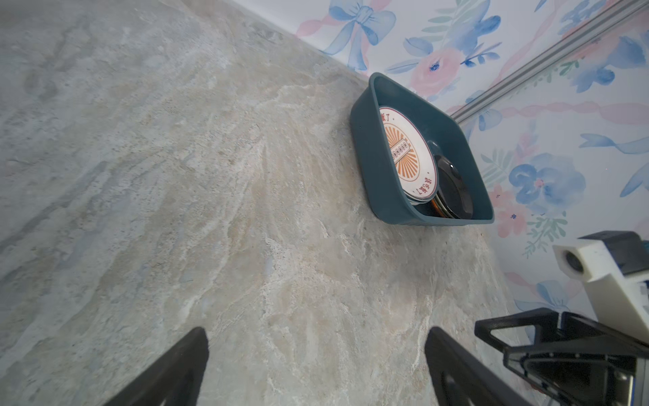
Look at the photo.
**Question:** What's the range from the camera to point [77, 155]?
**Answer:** about 179 mm

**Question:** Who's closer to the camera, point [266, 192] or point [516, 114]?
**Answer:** point [266, 192]

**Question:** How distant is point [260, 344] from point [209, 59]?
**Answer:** about 310 mm

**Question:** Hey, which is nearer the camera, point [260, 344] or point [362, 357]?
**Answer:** point [260, 344]

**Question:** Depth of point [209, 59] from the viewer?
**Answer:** about 281 mm

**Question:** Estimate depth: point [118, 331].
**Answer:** about 161 mm

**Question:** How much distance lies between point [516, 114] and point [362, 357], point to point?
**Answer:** about 767 mm

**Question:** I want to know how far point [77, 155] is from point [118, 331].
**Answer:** about 132 mm

